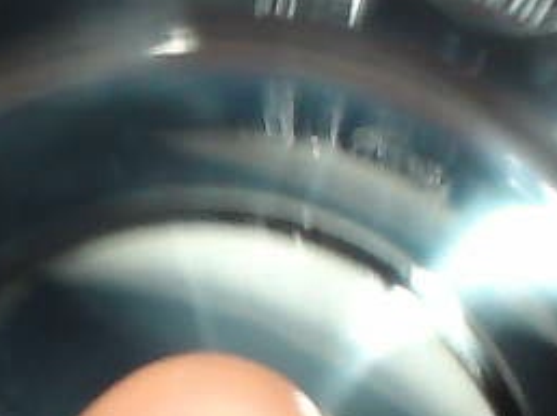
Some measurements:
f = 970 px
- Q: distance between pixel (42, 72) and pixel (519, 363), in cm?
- 9.6 cm.
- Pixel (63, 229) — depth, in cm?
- 17.8 cm.
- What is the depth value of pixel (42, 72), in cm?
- 16.4 cm.
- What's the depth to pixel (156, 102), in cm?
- 16.9 cm.
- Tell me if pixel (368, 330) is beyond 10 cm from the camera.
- Yes.
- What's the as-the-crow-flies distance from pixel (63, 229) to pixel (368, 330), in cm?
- 5.9 cm.
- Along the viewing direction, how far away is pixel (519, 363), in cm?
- 17.3 cm.
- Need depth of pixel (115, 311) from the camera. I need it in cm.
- 17.7 cm.
